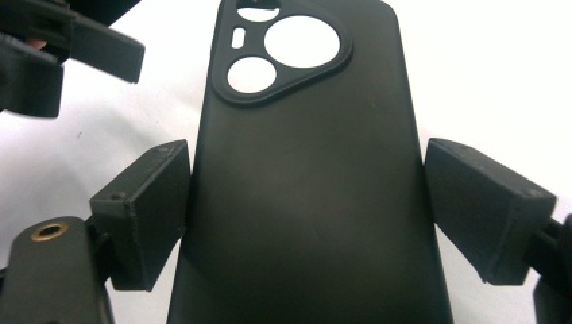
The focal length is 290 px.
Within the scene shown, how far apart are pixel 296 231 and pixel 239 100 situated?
4.2cm

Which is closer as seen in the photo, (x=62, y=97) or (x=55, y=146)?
(x=55, y=146)

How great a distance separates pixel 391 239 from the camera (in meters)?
0.072

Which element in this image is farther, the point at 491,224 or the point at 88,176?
the point at 88,176

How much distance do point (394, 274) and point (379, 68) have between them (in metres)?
0.063

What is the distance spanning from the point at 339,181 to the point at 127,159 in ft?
0.730

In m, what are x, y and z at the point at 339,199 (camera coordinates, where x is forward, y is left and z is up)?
(0.076, -0.014, -0.009)

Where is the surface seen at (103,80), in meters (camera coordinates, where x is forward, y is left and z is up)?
(0.327, 0.204, 0.093)

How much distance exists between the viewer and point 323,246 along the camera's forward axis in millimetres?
72

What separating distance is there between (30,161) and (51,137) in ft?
0.098

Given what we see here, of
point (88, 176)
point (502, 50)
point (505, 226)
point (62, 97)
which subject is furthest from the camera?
point (62, 97)

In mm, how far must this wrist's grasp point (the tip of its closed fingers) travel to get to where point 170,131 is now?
177

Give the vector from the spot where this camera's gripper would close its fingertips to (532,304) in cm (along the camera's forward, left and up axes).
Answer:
(1.1, -9.5, -5.2)

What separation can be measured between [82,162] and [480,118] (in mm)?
313

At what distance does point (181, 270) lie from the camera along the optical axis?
2.96 inches

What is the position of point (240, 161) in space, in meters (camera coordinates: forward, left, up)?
(0.082, 0.012, 0.000)

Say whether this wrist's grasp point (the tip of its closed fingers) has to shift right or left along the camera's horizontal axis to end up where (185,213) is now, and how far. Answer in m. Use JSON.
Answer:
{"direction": "left", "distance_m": 0.037}

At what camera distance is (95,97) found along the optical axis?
31.2cm

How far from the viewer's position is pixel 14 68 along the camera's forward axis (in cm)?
9.5

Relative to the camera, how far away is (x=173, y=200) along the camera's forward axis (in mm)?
74

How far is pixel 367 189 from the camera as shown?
77 mm

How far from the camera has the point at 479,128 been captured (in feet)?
0.559

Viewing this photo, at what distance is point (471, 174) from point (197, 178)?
2.74 inches

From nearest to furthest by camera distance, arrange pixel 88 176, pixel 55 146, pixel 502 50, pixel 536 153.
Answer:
pixel 536 153 < pixel 502 50 < pixel 88 176 < pixel 55 146

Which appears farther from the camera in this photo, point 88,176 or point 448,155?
point 88,176

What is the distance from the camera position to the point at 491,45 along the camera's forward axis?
0.199m

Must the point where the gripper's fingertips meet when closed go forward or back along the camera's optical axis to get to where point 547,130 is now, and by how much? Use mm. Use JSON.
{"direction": "forward", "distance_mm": 46}
